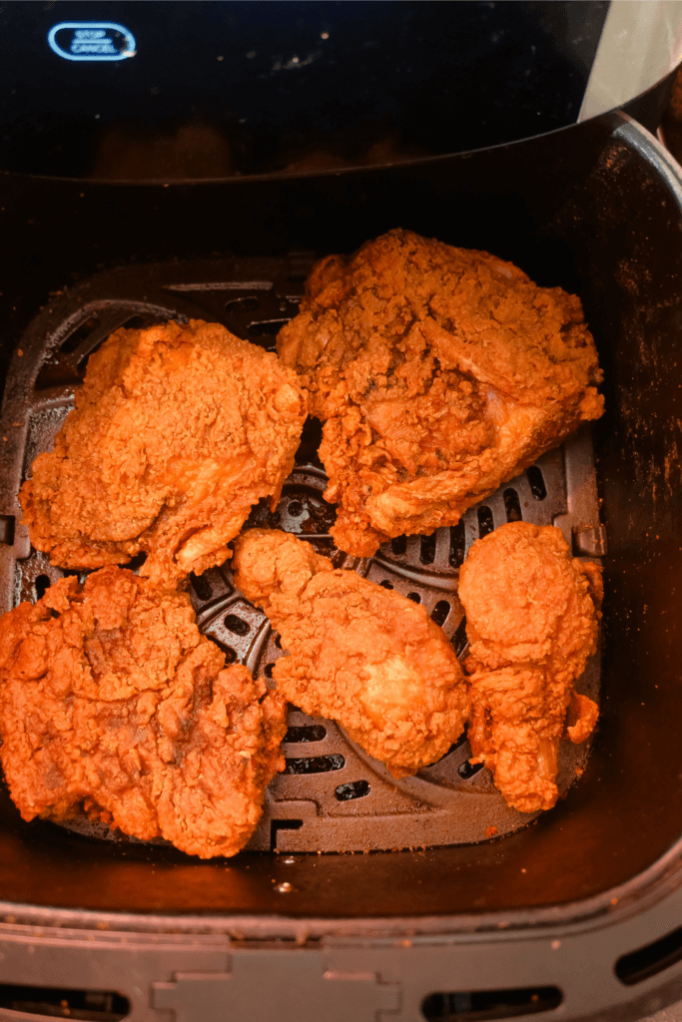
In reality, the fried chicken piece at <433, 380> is 10 cm wide.
